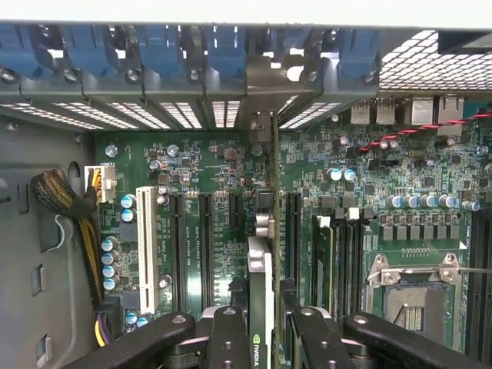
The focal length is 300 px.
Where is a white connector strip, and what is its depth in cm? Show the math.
Position in the image: (147, 246)
Opposite edges: (146, 186), (149, 313)
Span in the image = √((149 - 146)² + (313 - 186)²) = 127 px
Real span ≈ 8.6 cm
Distance = focal length × real span / span in the image = 300 × 8.6 / 127 = 20.3 cm
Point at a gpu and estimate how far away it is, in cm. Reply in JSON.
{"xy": [260, 288], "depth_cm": 13.6}
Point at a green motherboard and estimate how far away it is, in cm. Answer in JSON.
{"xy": [208, 164], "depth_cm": 21.4}
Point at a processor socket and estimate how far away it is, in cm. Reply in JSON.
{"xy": [415, 295], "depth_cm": 22.9}
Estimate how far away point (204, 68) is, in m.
0.102
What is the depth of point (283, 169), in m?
0.218
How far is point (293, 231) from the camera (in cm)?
21.8
